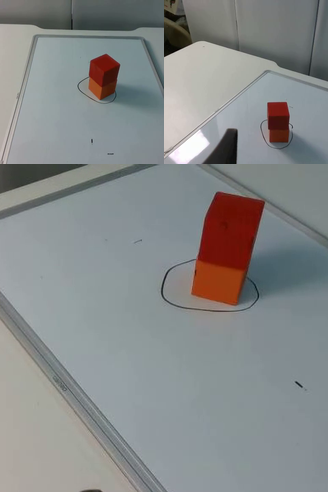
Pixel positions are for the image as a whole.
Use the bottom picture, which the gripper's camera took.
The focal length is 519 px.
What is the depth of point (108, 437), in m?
0.459
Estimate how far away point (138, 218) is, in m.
0.680
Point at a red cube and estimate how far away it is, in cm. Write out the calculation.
Position in the image: (230, 230)
Edge pixels: (212, 300), (238, 195)
Apparent size = √((238 − 212)² + (300 − 195)²) = 108 px
Real size ≈ 10.8 cm
Distance = focal length × real size ÷ apparent size = 519 × 10.8 ÷ 108 = 51.9 cm
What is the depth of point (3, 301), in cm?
57.3
